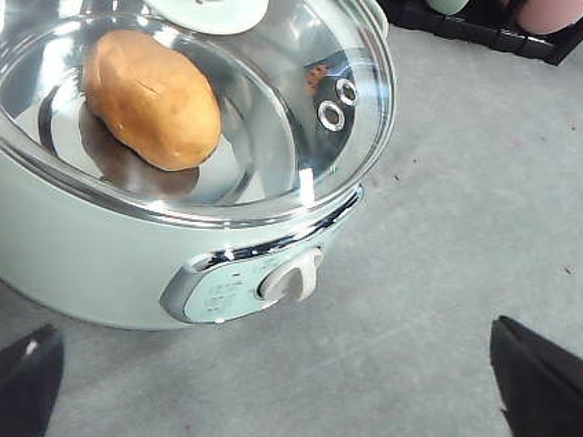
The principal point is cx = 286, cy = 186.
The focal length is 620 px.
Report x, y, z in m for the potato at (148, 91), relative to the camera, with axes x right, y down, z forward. (-0.077, -0.053, 0.350)
